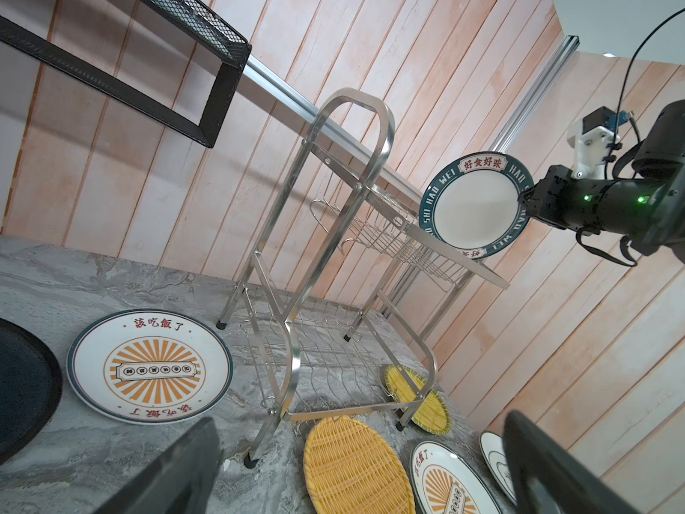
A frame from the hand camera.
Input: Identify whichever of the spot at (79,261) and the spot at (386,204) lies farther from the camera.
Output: the spot at (79,261)
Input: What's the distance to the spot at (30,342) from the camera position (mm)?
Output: 326 millimetres
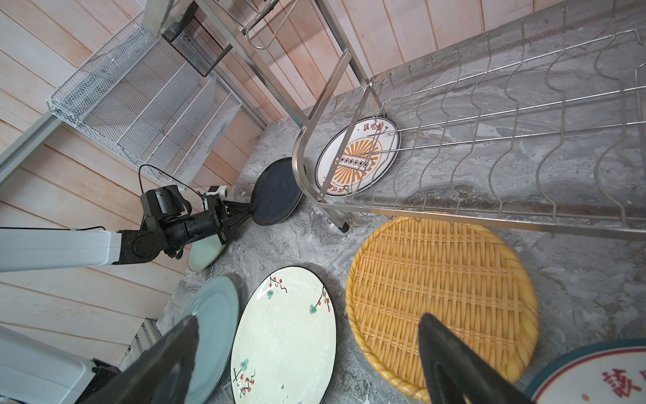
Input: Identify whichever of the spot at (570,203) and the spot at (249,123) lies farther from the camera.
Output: the spot at (249,123)
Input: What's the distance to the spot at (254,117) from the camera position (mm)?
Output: 870 millimetres
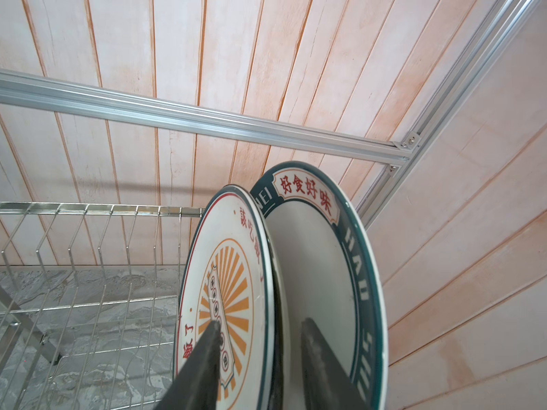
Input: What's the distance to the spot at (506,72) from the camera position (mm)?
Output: 370 millimetres
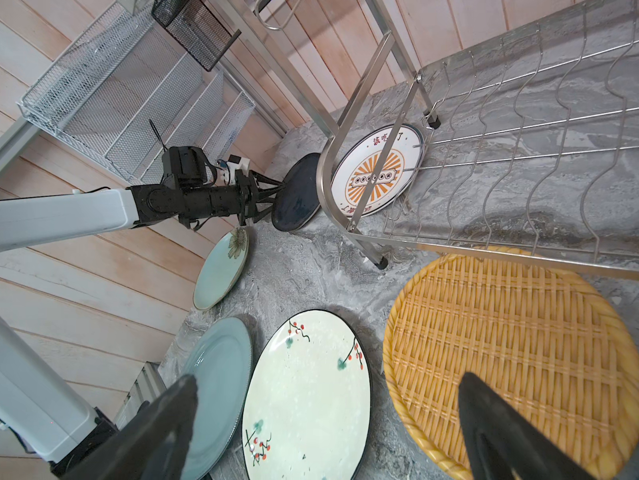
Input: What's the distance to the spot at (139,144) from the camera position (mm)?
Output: 568 millimetres
